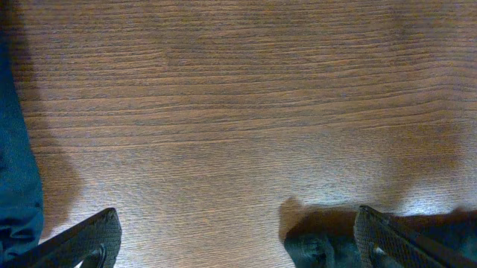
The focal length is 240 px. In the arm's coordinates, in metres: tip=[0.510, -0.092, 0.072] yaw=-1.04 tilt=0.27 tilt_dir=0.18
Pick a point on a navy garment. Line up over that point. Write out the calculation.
Navy garment: pixel (20, 182)
Going straight down, the gripper lands at: (227, 158)
Offset right in the picture ≈ -0.127 m
Offset up in the picture ≈ -0.008 m
Picture right, in the arm's axes = (cos(yaw), sin(yaw)) = (cos(-1.04), sin(-1.04)) = (0.506, -0.862)
Picture up, in the arm's axes = (-sin(yaw), cos(yaw)) = (0.862, 0.506)
Move = offset right × picture right + offset up × picture up = -0.127 × (0.506, -0.862) + (-0.008) × (0.862, 0.506) = (-0.071, 0.105) m
Goal = tip + move = (0.510, -0.092) + (-0.071, 0.105) = (0.439, 0.013) m
Distance to move = √((-0.071)² + 0.105²) = 0.127 m
Lined up to begin with (within 0.02 m)? 0.127 ≥ 0.02, so no
